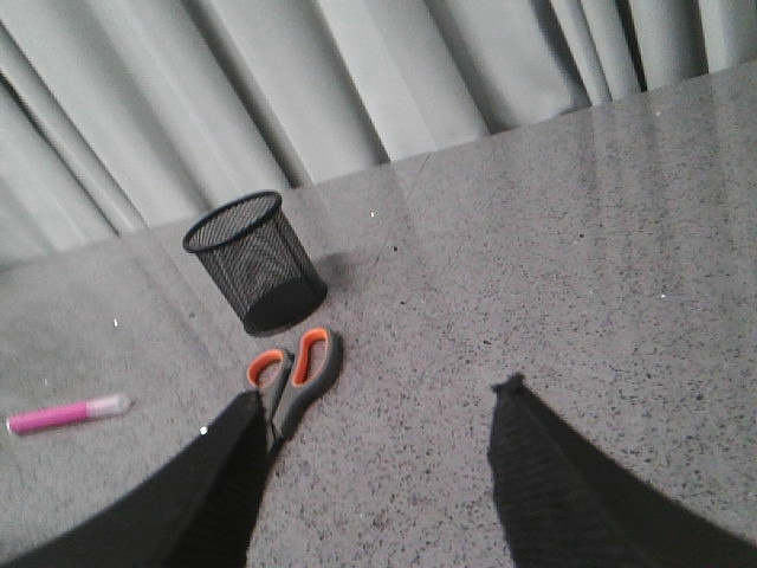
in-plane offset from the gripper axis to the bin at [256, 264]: left by 10.0 cm, down by 9.1 cm
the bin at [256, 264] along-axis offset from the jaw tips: 35.1 cm
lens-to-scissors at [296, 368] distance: 42.4 cm
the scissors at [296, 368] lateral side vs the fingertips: left
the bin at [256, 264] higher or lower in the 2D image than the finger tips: higher
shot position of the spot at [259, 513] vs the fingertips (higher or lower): lower
